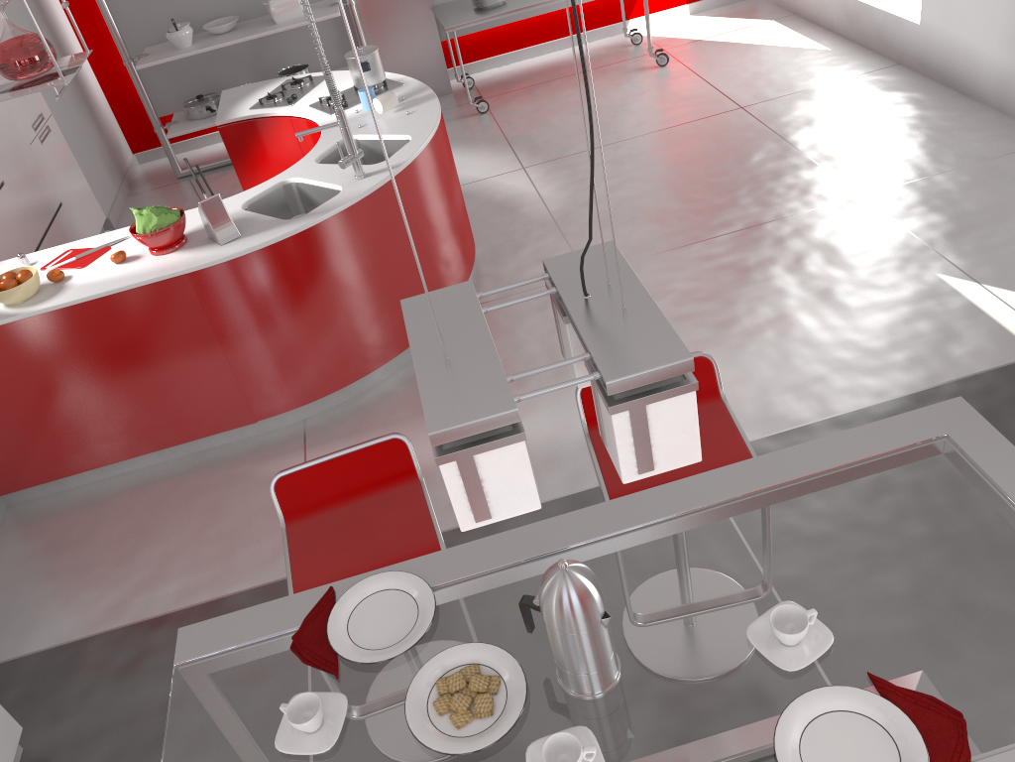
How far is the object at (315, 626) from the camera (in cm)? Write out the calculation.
Edge pixels: (330, 586), (335, 677)
Real span ≈ 17.6 cm
Span in pixels = √((335 - 330)² + (677 - 586)²) = 91 px
Focal length ≈ 880 px
Distance = focal length · real span / span in pixels = 880 · 17.6 / 91 = 170.2 cm
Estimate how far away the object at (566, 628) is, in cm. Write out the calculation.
Edge pixels: (553, 563), (595, 698)
Real span ≈ 23.0 cm
Span in pixels = √((595 - 553)² + (698 - 563)²) = 141 px
Distance = focal length · real span / span in pixels = 880 · 23.0 / 141 = 143.5 cm
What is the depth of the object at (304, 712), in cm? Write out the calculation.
Edge pixels: (280, 709), (323, 709)
Real span ≈ 7.4 cm
Span in pixels = 323 - 280 = 43 px
Distance = focal length · real span / span in pixels = 880 · 7.4 / 43 = 151.4 cm
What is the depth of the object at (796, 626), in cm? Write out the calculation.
Edge pixels: (770, 619), (816, 619)
Real span ≈ 7.7 cm
Span in pixels = 816 - 770 = 46 px
Distance = focal length · real span / span in pixels = 880 · 7.7 / 46 = 147.3 cm
